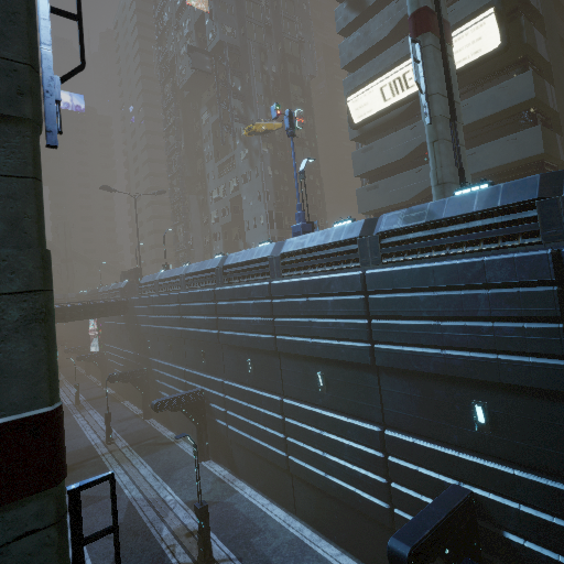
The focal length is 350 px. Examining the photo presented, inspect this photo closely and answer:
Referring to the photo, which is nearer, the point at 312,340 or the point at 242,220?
the point at 312,340

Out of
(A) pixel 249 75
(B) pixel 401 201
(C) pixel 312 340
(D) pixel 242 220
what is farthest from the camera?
(D) pixel 242 220

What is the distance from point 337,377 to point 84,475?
67.4ft

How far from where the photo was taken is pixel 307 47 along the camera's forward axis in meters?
50.7

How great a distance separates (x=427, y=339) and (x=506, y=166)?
14617 mm

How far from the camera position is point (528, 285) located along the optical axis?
1001 cm

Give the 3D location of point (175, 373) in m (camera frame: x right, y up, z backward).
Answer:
(-8.87, -7.54, -29.12)

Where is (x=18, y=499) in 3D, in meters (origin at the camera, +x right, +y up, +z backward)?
(-3.68, -3.01, -4.85)

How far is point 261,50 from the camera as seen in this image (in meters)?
43.0

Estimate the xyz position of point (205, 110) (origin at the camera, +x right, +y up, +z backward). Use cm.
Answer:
(-1153, 2566, -5069)

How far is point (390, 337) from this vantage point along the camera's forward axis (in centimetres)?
1319

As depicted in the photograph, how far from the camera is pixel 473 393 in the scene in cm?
1139

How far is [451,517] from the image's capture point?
34.7 feet

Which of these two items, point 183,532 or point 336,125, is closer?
point 183,532

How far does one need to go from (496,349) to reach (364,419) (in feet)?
20.9

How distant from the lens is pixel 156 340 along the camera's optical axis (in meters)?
32.7

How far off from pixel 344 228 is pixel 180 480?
19.0m

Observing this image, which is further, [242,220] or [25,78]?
[242,220]

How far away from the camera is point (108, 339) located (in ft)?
156

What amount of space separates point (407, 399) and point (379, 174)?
19647mm

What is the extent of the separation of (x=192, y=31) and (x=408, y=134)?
38.3m

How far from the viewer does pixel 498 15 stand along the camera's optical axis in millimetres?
19207

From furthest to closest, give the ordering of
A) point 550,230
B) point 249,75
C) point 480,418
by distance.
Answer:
point 249,75 > point 480,418 > point 550,230
